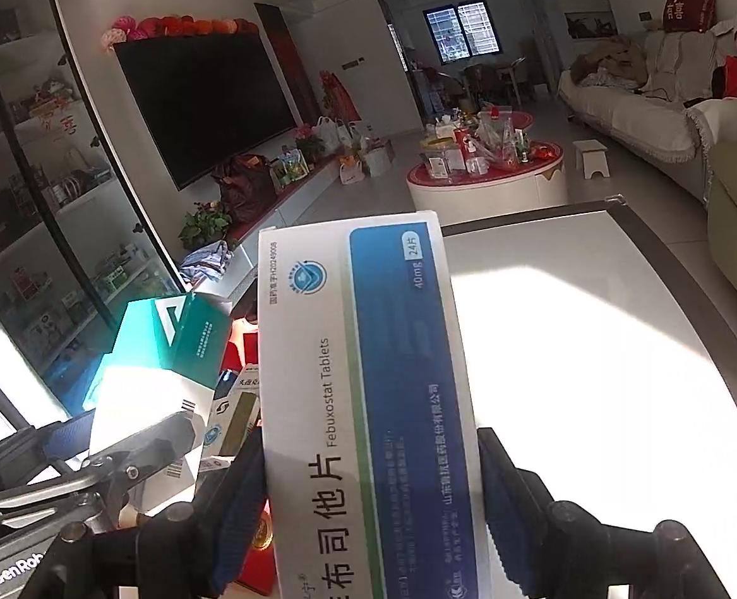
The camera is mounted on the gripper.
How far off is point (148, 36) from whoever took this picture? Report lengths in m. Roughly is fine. Depth: 1.8 m.
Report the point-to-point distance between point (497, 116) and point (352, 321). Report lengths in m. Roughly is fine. Roughly 1.6 m in a straight line.
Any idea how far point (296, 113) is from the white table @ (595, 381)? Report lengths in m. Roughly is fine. I get 4.0 m.
